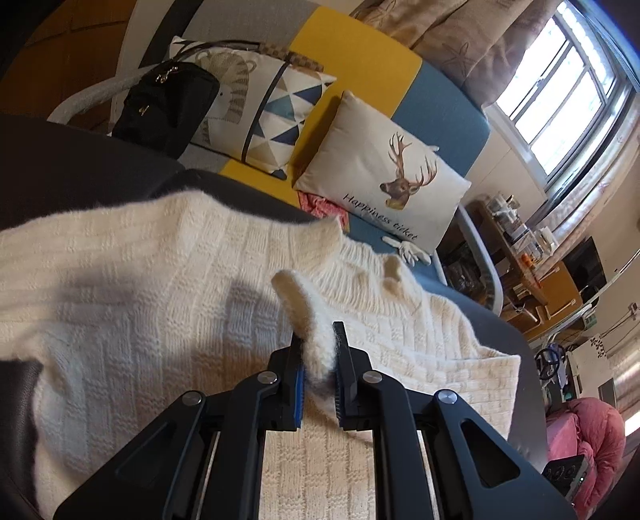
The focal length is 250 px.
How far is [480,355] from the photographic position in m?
0.27

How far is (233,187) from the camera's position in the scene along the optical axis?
0.881ft

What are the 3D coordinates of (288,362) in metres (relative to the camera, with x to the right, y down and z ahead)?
(-0.010, 0.036, 0.087)

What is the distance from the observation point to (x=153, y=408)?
10.1 centimetres

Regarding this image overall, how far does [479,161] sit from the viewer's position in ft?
3.06

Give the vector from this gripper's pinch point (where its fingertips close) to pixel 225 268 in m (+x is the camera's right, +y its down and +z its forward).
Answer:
(-0.070, -0.033, 0.051)

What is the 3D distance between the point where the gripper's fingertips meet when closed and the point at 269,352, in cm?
5.2

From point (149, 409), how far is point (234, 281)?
0.11 meters

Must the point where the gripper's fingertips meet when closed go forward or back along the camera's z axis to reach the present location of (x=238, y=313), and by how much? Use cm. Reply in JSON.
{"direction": "forward", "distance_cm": 3.7}

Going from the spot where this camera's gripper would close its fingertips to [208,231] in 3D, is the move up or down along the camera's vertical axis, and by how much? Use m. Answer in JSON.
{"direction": "up", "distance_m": 0.063}

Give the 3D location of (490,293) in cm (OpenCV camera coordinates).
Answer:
(49.3, 7.5, 56.4)

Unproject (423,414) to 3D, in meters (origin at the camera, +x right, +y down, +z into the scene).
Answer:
(0.034, 0.047, 0.062)

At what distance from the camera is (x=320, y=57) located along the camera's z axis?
51.2 centimetres

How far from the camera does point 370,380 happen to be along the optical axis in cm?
7.4

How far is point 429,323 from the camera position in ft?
0.88

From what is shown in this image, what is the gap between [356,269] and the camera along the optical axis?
260 mm

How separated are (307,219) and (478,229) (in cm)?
128.3

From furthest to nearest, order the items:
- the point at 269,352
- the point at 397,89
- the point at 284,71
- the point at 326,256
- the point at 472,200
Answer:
the point at 472,200 > the point at 397,89 > the point at 284,71 > the point at 326,256 > the point at 269,352

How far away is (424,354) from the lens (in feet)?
0.78

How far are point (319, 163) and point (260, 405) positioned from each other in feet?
2.15

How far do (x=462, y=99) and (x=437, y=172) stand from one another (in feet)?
1.08

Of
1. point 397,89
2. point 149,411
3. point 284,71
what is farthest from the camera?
point 397,89

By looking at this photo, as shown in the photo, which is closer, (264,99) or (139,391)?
(139,391)

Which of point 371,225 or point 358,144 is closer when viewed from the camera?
point 358,144

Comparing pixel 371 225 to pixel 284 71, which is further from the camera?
pixel 371 225

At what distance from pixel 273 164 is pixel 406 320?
549 millimetres

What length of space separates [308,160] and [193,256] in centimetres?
61.9
